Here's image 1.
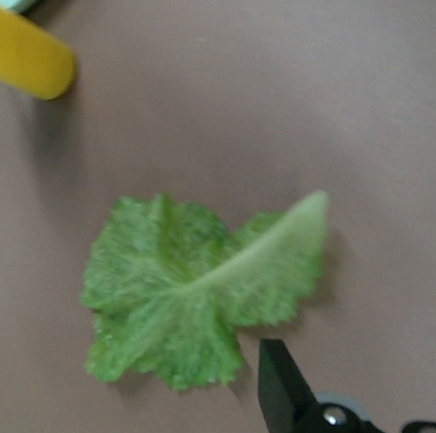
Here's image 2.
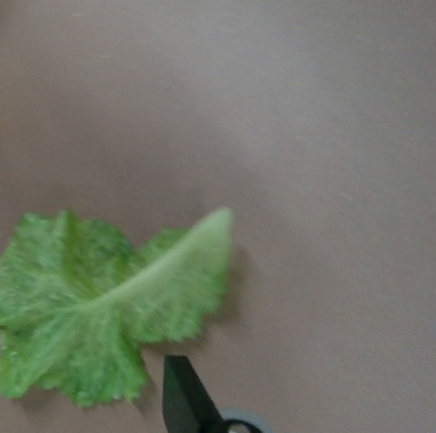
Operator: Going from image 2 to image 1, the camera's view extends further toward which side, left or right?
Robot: left
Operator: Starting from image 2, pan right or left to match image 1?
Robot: left
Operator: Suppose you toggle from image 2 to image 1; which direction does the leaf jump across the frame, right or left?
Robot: right
